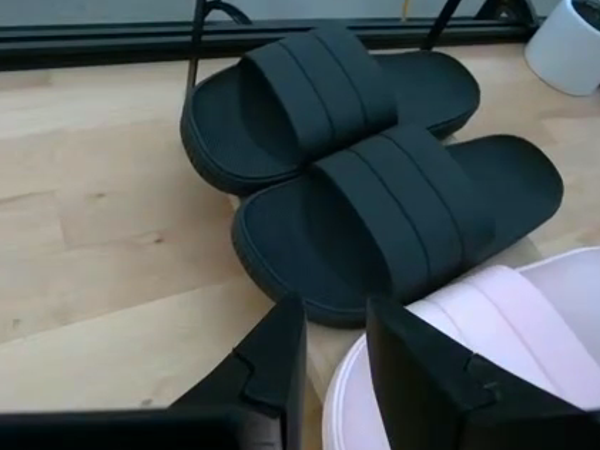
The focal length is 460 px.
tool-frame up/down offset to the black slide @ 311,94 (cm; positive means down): -4
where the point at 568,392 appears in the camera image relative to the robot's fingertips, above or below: below
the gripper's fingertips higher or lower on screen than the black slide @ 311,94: lower
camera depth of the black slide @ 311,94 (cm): 27
